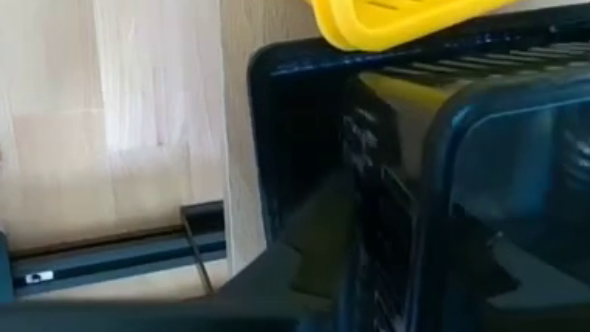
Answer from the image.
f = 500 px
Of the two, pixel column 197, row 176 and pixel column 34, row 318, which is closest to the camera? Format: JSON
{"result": "pixel column 34, row 318"}

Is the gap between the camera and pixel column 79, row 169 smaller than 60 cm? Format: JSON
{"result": true}

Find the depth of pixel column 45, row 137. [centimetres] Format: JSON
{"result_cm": 27.5}

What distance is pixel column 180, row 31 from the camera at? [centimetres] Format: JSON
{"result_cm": 28.5}

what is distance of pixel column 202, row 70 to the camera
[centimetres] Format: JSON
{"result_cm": 29.4}

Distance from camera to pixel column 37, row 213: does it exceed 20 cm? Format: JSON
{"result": true}

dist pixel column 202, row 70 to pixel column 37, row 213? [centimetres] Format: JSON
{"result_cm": 11.9}

